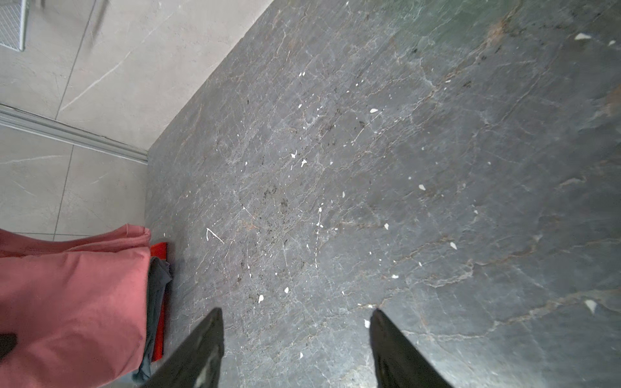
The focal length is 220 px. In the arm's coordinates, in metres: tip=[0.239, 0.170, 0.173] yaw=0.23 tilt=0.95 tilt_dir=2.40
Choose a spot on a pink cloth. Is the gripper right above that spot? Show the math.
Pink cloth: pixel (72, 286)
Where the gripper would land: (395, 284)
Offset right in the image ≈ -0.423 m
Offset up in the image ≈ -0.011 m
Image right, in the arm's axes = (cos(yaw), sin(yaw)) = (cos(0.23), sin(0.23)) = (0.974, 0.228)
Image up, in the arm's axes = (-sin(yaw), cos(yaw)) = (-0.228, 0.974)
Move = offset right × image right + offset up × image up = -0.423 × (0.974, 0.228) + (-0.011) × (-0.228, 0.974) = (-0.409, -0.107) m
Goal = tip + move = (0.239, 0.170) + (-0.409, -0.107) = (-0.170, 0.063) m
Distance to move = √((-0.409)² + (-0.107)²) = 0.423 m
Lined up (within 0.02 m)? 0.423 ≥ 0.02, so no
